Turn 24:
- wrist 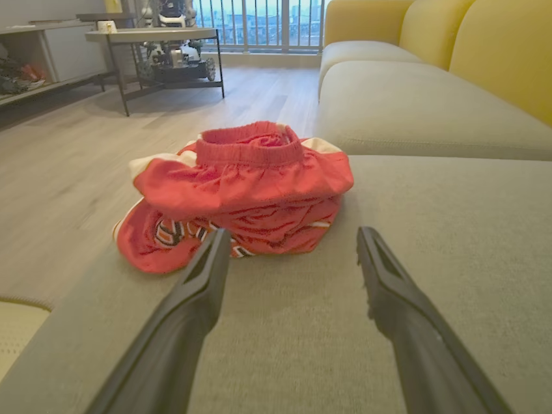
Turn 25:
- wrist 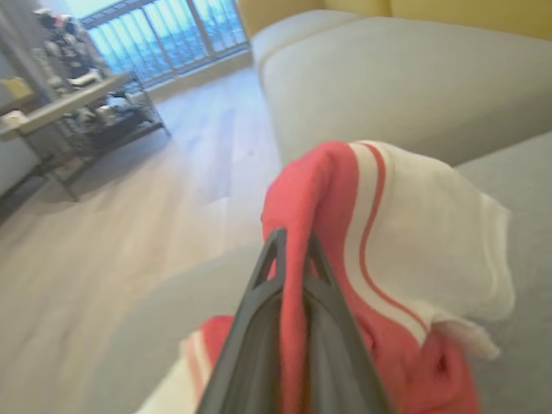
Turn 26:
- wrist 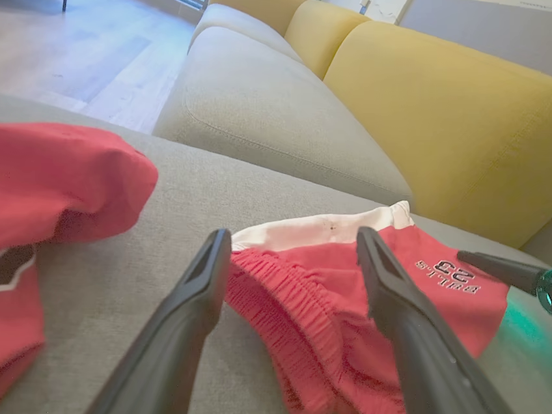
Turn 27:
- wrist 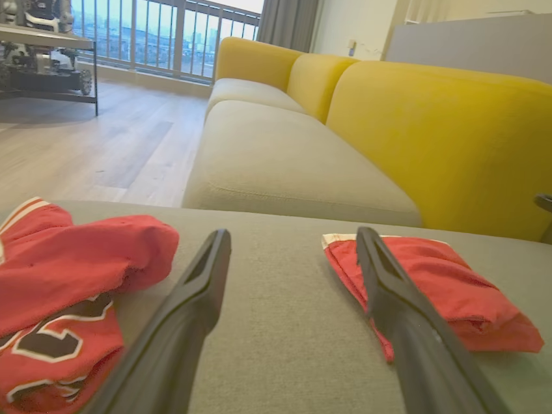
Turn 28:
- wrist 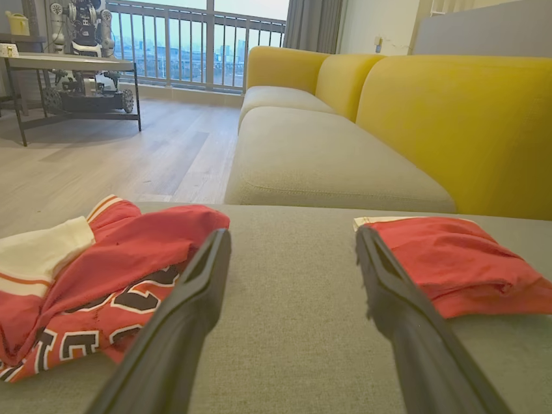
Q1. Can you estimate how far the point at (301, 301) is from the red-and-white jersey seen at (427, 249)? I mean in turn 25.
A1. approximately 77 millimetres

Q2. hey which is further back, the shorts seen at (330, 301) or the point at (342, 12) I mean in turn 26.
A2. the point at (342, 12)

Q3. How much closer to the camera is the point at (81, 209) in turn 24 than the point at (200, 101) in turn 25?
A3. 1718 millimetres

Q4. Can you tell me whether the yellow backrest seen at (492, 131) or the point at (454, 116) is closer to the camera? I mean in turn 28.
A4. the yellow backrest seen at (492, 131)

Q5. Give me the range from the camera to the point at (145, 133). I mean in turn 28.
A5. approximately 2307 millimetres

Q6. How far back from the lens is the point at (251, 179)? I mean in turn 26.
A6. approximately 357 millimetres

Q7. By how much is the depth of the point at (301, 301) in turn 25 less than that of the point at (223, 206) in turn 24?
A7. 167 millimetres

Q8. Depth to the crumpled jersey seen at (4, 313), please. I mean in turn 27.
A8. approximately 208 millimetres

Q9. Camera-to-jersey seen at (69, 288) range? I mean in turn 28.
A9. approximately 267 millimetres

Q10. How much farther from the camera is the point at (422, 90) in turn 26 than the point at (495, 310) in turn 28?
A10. 580 millimetres

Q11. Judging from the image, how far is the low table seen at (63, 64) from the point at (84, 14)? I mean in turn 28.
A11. approximately 1002 millimetres

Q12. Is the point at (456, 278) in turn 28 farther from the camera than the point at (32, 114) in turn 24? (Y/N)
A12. N

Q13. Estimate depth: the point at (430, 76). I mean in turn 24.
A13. approximately 1167 millimetres

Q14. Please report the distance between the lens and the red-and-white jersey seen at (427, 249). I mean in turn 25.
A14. approximately 130 millimetres

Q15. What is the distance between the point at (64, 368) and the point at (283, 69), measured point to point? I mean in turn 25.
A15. approximately 1078 millimetres

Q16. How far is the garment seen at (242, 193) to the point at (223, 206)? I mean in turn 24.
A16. approximately 18 millimetres

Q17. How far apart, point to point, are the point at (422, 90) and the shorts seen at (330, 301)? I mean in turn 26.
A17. approximately 900 millimetres

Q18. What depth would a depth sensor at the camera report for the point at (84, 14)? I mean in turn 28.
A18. approximately 2443 millimetres

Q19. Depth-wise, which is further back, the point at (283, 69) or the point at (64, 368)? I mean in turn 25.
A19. the point at (283, 69)

